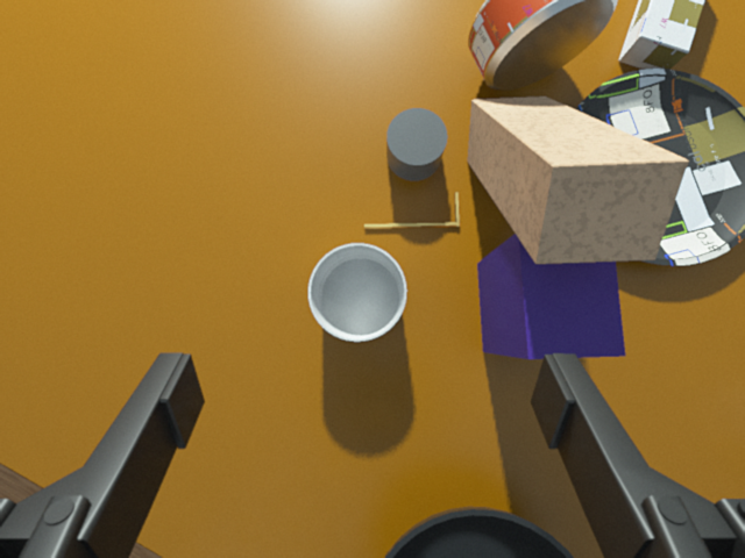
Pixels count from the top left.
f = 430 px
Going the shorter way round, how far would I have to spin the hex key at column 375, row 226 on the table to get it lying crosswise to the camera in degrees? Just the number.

1

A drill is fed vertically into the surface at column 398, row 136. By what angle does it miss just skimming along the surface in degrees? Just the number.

90

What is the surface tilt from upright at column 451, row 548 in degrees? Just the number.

85

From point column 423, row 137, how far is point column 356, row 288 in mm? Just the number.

109

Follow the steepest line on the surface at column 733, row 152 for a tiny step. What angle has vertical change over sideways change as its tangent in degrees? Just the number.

24

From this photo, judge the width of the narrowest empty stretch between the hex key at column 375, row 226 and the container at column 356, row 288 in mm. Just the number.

22

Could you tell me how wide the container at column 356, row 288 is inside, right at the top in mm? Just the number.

56

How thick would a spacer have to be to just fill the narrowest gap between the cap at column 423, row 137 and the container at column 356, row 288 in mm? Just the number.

62

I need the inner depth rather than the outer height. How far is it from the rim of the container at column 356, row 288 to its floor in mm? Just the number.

33

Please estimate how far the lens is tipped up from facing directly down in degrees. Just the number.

8

